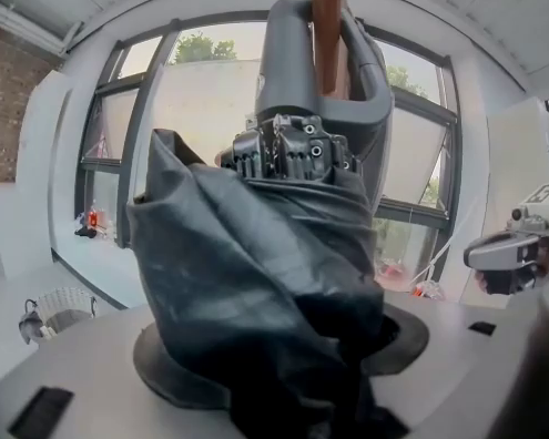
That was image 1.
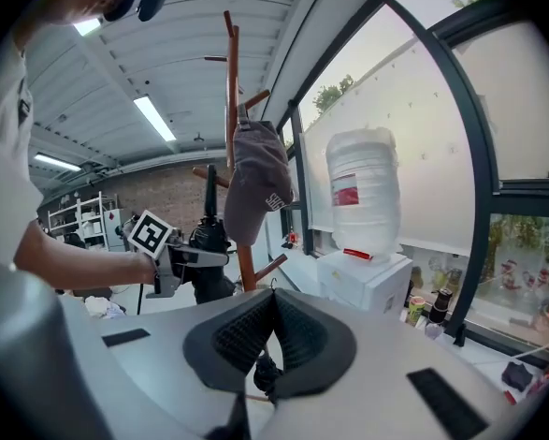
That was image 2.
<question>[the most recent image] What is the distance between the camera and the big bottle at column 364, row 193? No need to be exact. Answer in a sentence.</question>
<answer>As far as I can tell, the big bottle at column 364, row 193 is 0.40m from the camera.</answer>
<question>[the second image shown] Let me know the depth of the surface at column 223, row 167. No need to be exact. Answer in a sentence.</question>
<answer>The surface at column 223, row 167 sits 3.44m from the camera.</answer>
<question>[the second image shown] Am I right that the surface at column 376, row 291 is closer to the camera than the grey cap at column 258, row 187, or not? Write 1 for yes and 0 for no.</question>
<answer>0</answer>
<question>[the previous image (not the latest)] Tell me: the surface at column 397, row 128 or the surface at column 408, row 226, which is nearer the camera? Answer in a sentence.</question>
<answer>From the camera's viewpoint, the closer of the surface at column 397, row 128 and the surface at column 408, row 226 is the surface at column 397, row 128.</answer>
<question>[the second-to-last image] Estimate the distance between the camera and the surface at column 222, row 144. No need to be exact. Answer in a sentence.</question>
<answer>The distance from the camera to the surface at column 222, row 144 is 1.08m.</answer>
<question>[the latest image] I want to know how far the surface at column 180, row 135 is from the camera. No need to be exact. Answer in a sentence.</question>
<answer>The z-distance from the camera to the surface at column 180, row 135 is 2.53m.</answer>
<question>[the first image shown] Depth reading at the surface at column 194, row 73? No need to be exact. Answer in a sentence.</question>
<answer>The distance from the camera to the surface at column 194, row 73 is 1.00m.</answer>
